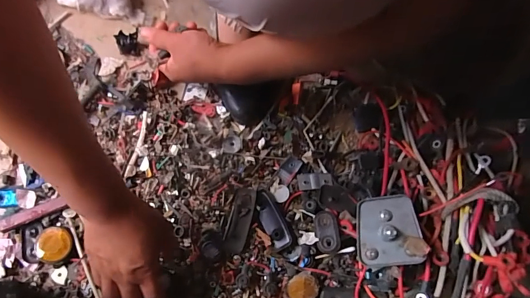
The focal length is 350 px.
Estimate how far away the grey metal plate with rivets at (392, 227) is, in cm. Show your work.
Opposite edges: (391, 195), (391, 267)
Actual span ≈ 8.3 cm
Span in the image = 267 − 195 = 72 px
Distance from the camera = focal length × actual span / span in the image = 350 × 8.3 / 72 = 40.3 cm
